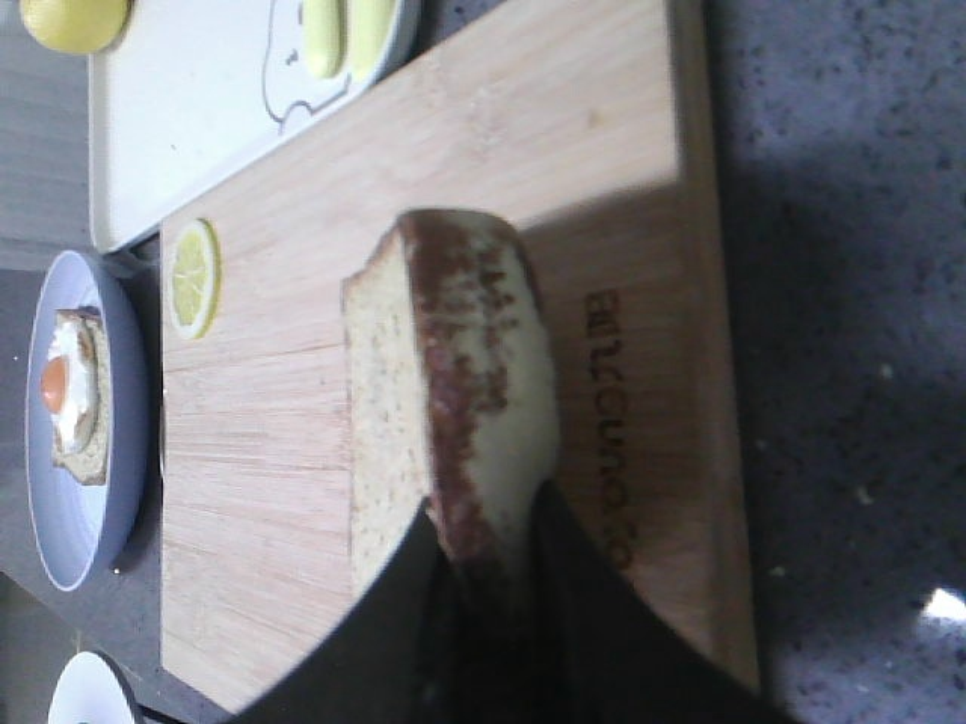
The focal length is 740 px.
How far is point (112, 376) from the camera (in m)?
0.43
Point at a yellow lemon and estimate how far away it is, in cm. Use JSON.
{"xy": [68, 26], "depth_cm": 48.7}
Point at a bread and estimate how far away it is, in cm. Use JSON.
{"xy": [450, 365], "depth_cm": 9.1}
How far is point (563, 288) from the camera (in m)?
0.19
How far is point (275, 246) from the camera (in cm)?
30.9
